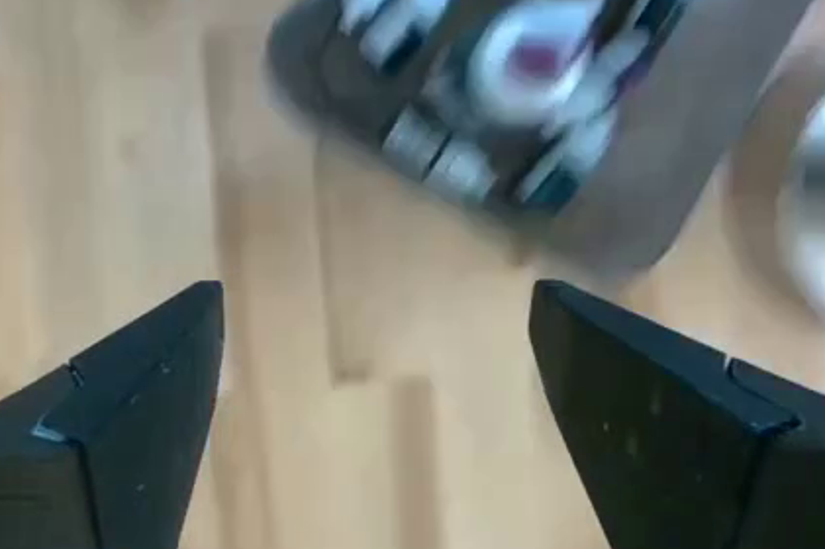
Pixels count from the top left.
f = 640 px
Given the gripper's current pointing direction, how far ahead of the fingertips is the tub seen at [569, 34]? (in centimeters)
roughly 16 centimeters
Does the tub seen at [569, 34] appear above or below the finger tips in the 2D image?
above
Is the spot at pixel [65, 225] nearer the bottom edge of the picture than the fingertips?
no
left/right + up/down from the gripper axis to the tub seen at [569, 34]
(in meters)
right by 0.08 meters, up by 0.03 meters
